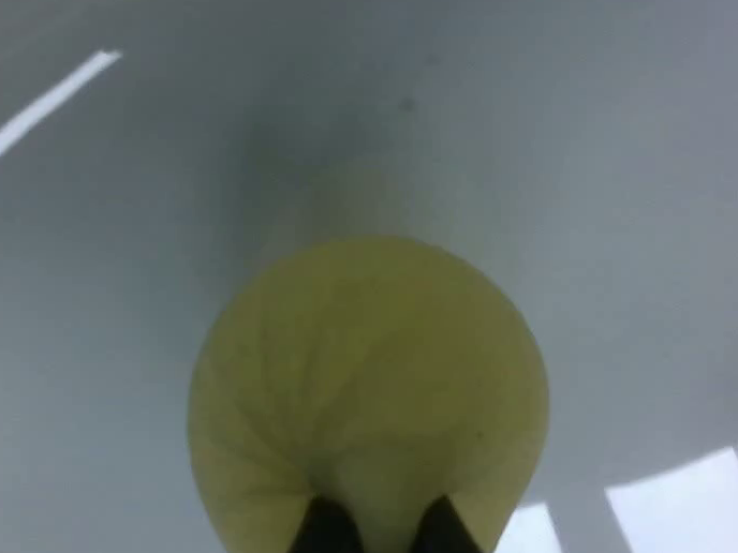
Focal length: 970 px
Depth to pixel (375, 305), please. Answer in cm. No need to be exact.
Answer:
About 12 cm.
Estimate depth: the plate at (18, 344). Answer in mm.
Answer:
Estimated at 158 mm.
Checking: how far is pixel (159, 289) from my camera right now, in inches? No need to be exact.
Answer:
It's roughly 6 in from the lens.
